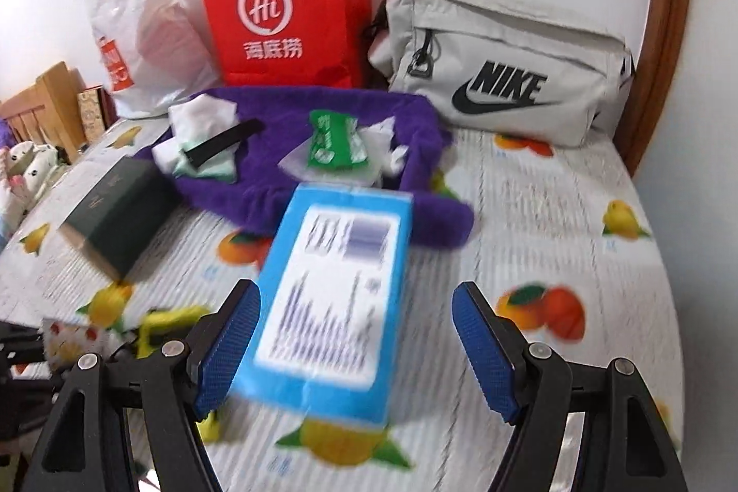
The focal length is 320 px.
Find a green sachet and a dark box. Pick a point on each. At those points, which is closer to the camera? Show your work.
Green sachet: pixel (337, 147), depth ≈ 30.1 cm
Dark box: pixel (133, 201), depth ≈ 25.1 cm
Compare the depths: 25.1 < 30.1
Answer: dark box
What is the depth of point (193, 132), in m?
0.328
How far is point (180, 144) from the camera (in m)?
0.325
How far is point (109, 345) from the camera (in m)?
0.187
